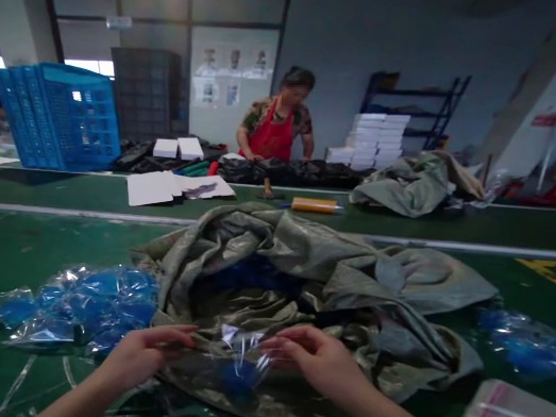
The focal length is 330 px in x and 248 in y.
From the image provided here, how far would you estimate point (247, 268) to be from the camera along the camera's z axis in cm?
69.0

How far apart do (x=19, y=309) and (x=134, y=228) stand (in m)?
0.537

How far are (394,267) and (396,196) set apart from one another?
0.830 metres

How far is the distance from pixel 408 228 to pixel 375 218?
0.618 ft

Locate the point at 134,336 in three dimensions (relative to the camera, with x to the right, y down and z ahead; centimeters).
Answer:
(-16.5, 19.3, 33.1)

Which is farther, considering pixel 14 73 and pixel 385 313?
pixel 14 73

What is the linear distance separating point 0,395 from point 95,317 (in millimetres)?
177

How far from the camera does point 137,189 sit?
130.4 centimetres

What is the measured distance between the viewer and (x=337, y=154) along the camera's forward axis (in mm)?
2343

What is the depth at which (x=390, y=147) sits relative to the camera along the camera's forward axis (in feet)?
7.559

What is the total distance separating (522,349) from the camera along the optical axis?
22.08 inches

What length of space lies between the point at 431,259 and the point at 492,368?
30.2 cm

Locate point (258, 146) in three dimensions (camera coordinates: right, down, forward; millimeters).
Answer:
(-152, -539, 2502)

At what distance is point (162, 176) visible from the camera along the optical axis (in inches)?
55.20

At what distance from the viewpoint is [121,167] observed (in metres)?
1.765

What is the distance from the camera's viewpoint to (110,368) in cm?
27.6

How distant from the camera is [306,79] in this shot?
232.6 cm

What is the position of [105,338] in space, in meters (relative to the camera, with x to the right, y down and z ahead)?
(-0.253, 0.248, 0.411)

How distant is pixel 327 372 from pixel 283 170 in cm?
163.0

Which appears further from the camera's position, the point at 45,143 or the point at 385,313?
the point at 45,143
